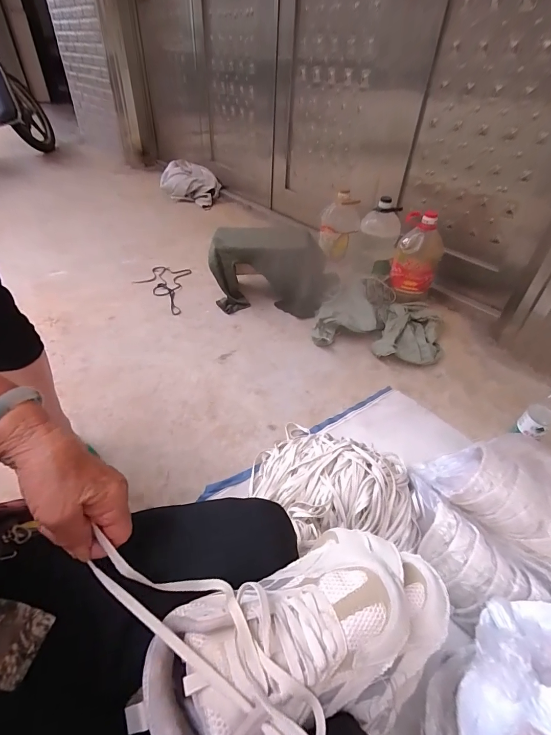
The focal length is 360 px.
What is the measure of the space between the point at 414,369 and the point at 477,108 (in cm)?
86.4

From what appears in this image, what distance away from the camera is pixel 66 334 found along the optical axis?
1.235 m

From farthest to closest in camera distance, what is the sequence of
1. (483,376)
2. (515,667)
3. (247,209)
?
(247,209)
(483,376)
(515,667)

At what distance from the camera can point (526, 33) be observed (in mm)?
993

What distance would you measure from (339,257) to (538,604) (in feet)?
4.139

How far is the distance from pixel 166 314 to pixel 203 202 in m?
1.074

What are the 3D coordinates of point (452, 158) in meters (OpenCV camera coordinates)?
(0.622, -0.735, 1.262)

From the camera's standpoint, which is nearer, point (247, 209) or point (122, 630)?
point (122, 630)

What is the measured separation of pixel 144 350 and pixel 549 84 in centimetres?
144.0

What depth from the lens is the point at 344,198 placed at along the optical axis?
4.401 ft

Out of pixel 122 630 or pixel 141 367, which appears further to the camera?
pixel 141 367

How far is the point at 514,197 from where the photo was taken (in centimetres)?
117.2

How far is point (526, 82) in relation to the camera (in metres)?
1.043

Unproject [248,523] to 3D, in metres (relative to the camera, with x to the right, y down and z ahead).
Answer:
(-0.028, 0.161, 0.372)

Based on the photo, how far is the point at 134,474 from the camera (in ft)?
2.897

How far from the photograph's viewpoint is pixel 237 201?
2101 millimetres

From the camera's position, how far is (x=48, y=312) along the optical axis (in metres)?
1.352

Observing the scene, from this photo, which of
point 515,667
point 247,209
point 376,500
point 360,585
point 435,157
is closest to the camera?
point 360,585

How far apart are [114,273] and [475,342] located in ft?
4.786

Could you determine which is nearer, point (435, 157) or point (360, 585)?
point (360, 585)

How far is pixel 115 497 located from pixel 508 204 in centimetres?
142.5

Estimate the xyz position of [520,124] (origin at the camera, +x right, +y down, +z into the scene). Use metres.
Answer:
(0.749, -0.744, 1.098)

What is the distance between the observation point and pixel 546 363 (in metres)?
1.108
